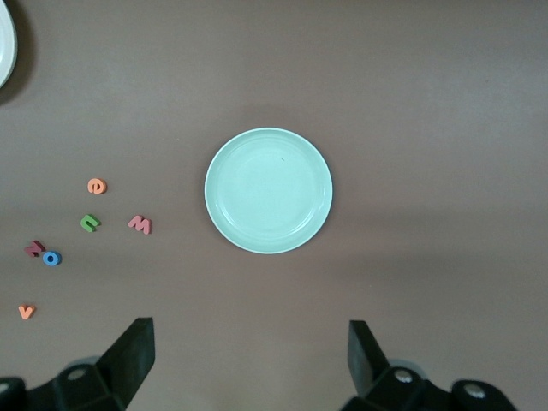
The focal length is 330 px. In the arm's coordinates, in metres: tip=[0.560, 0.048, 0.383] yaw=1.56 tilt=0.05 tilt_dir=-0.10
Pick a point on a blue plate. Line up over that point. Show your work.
Blue plate: at (269, 186)
Going straight down, the gripper lands at: (268, 203)
Error right in the picture ≈ 0.002 m
Error up in the picture ≈ 0.029 m
Picture right, in the arm's axes = (cos(yaw), sin(yaw)) = (cos(1.56), sin(1.56)) = (0.011, 1.000)
Picture up, in the arm's axes = (-sin(yaw), cos(yaw)) = (-1.000, 0.011)
Move = error right * picture right + error up * picture up = 0.002 * (0.011, 1.000) + 0.029 * (-1.000, 0.011) = (-0.029, 0.002) m
Goal = tip + move = (0.560, 0.048) + (-0.029, 0.002) = (0.531, 0.050) m
Length of the move = sqrt((-0.029)^2 + 0.002^2) = 0.029 m
Already lined up (within 0.02 m)? 0.029 >= 0.02, so no
